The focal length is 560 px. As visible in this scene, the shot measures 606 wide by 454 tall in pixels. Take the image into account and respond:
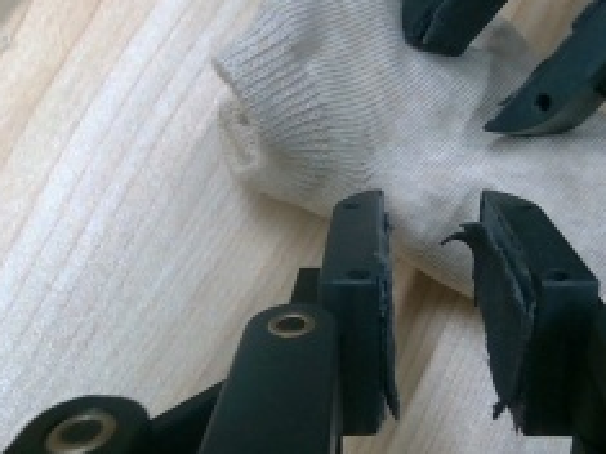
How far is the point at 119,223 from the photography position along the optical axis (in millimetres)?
134

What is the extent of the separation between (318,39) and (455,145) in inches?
1.25

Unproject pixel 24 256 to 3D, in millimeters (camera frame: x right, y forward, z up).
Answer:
(-60, 133, -7)

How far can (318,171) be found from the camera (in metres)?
0.109

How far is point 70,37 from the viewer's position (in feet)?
0.491

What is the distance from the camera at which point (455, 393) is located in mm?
120

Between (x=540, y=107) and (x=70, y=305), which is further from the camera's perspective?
(x=70, y=305)

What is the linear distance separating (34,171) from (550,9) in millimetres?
139

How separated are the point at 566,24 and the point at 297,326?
0.130 metres

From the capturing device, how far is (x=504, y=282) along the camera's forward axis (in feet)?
0.233

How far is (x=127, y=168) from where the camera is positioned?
138 millimetres

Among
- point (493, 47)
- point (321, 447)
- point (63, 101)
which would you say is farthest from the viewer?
point (63, 101)

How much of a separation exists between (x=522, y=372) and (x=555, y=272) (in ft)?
0.044

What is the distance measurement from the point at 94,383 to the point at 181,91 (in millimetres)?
70

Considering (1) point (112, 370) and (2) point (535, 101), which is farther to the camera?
(1) point (112, 370)

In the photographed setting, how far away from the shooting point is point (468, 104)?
111 mm

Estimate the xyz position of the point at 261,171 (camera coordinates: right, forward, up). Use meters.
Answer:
(-0.008, 0.115, 0.011)

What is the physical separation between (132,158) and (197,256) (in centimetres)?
2.9

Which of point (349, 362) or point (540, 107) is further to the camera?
point (540, 107)

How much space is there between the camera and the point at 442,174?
101mm

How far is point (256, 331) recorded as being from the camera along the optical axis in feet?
0.202

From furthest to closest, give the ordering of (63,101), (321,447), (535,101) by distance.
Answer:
(63,101) → (535,101) → (321,447)

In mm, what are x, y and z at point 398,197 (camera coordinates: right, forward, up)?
(18, 101, 5)
